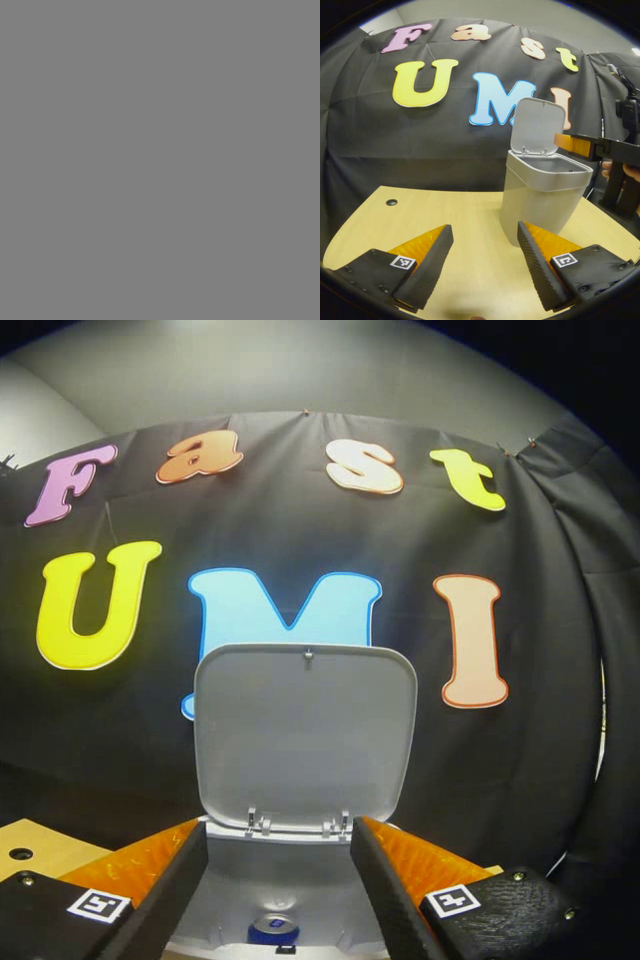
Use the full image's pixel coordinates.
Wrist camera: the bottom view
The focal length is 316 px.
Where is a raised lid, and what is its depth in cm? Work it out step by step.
Pixel: (306, 733)
Edge pixels: (194, 736), (411, 745)
Size in pixels = √((411 − 194)² + (745 − 736)²) = 217 px
Physical size ≈ 19.7 cm
Depth = focal length × physical size / size in pixels = 316 × 19.7 / 217 = 28.7 cm
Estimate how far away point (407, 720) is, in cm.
26.8
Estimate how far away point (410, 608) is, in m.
0.53
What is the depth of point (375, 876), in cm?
9.8
